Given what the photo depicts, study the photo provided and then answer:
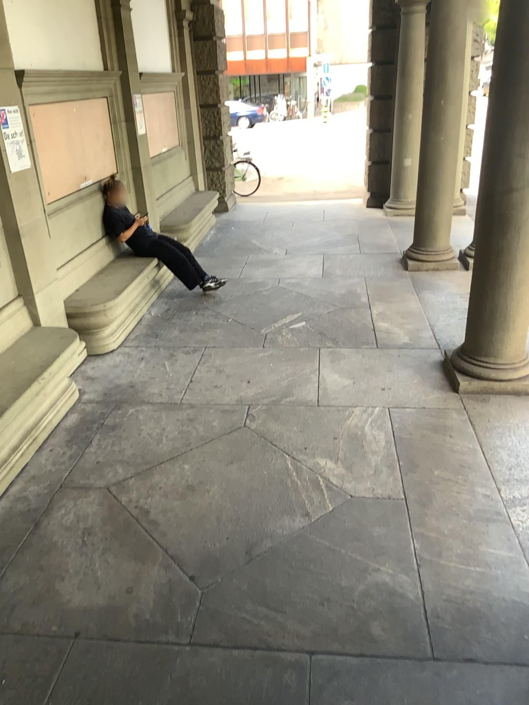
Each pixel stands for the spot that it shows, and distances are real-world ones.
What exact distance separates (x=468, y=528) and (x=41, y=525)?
2.22m

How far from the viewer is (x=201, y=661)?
2.33m

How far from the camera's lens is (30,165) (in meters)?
4.18

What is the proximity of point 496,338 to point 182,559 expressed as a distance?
2.61 meters

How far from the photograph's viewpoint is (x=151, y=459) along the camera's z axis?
362cm

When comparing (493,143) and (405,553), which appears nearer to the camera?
(405,553)

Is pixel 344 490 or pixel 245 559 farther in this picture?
pixel 344 490

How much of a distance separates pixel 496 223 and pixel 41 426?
10.5ft

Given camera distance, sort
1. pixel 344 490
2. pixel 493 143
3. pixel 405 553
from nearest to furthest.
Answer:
pixel 405 553 → pixel 344 490 → pixel 493 143

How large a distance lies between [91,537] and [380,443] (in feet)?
5.92

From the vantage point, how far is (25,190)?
4.13 m

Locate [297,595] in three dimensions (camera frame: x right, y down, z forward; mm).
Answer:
(153, 1119, 2623)

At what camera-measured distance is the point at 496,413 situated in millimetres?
3959

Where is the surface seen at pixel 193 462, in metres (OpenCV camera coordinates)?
(-0.43, 0.72, 3.58)

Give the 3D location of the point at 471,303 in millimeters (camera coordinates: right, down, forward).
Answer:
(1461, -294, 4121)

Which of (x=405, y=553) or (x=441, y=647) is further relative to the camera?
(x=405, y=553)

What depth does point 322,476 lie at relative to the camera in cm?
341

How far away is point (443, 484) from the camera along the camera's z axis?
329cm

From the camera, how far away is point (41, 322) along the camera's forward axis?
4.49 meters

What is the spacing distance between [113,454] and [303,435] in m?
1.22

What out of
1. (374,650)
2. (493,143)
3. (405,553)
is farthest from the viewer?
(493,143)

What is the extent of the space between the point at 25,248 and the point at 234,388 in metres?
1.82

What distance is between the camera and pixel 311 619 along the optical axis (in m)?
2.49
